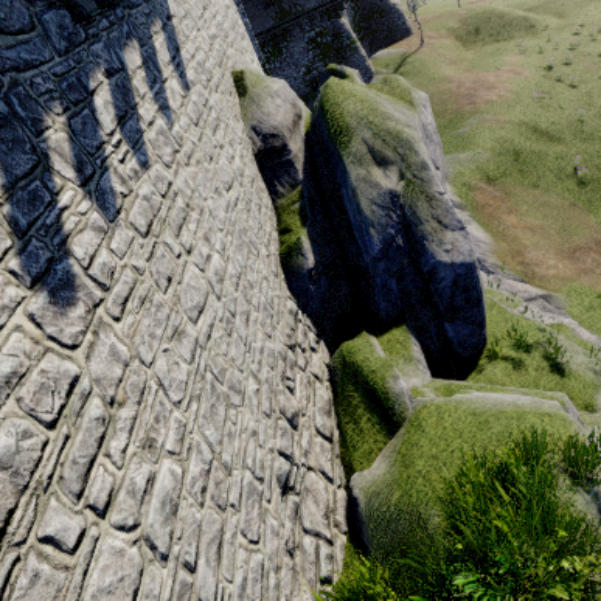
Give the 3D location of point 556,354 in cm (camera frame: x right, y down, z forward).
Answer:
(674, 142, 1239)

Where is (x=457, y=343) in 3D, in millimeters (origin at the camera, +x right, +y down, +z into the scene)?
(4122, 1103, 12652)

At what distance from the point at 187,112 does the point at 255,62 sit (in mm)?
8664

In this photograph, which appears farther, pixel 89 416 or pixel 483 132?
pixel 483 132

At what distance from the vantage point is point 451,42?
1622 inches

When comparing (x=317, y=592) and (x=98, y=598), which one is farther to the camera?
(x=317, y=592)

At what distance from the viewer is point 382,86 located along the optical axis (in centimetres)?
1408

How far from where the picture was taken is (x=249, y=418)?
23.8ft

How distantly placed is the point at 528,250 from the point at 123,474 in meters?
20.7

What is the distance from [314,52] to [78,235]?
38.2 metres

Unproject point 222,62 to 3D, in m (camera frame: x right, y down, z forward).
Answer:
(-1.79, -5.65, 11.63)

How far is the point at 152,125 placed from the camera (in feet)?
22.7

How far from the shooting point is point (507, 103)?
2923 cm

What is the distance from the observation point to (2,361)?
3665mm

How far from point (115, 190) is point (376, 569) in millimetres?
6071

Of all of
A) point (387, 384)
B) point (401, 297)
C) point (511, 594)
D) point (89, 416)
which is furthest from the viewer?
point (401, 297)

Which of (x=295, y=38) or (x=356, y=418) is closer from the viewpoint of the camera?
(x=356, y=418)

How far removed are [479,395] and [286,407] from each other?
3.85 m

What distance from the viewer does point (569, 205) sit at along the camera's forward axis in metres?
23.7

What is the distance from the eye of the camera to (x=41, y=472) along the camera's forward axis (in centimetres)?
373

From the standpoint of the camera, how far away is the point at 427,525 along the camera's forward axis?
6799 millimetres

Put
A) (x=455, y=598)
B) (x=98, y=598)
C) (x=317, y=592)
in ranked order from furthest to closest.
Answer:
(x=317, y=592) → (x=455, y=598) → (x=98, y=598)

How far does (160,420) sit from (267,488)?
2.58 metres
